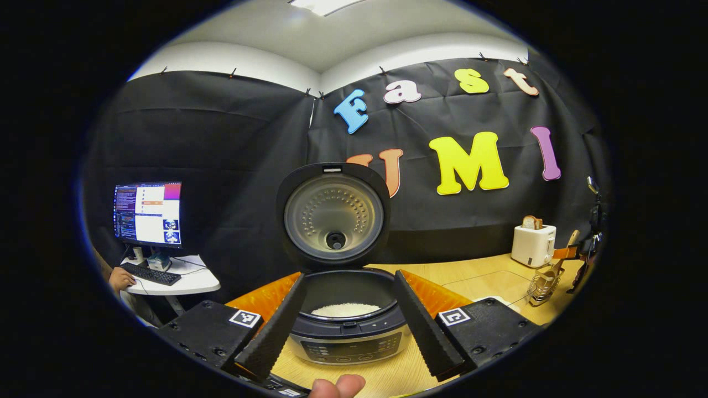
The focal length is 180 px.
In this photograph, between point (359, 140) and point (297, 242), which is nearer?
point (297, 242)

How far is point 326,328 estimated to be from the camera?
0.152m

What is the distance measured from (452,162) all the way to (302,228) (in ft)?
2.147

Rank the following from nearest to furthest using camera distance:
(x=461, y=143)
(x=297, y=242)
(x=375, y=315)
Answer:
(x=375, y=315)
(x=297, y=242)
(x=461, y=143)

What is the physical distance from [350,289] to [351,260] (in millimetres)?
75

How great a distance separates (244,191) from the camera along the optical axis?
81.8 centimetres

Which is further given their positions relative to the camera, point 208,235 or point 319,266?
point 208,235

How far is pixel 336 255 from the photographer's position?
0.329m

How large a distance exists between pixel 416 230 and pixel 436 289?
66.3 centimetres

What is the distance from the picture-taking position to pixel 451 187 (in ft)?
2.122

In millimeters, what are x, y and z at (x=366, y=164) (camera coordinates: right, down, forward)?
(69, -213, 876)

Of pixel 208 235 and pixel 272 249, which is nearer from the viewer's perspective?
pixel 208 235

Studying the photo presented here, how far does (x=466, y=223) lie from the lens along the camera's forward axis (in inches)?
24.02

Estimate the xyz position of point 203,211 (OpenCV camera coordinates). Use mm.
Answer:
(-762, 60, 652)

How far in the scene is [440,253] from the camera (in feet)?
2.212

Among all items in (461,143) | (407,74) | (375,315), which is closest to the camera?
(375,315)

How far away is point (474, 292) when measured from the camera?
341 mm

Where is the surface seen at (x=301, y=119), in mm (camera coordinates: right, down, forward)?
(-363, -654, 1070)

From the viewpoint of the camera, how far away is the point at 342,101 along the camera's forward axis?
39.86 inches

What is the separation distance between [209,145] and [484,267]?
1392mm

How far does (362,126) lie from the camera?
90.8 cm

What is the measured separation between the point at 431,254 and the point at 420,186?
0.344 m

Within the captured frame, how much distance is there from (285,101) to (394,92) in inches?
28.50
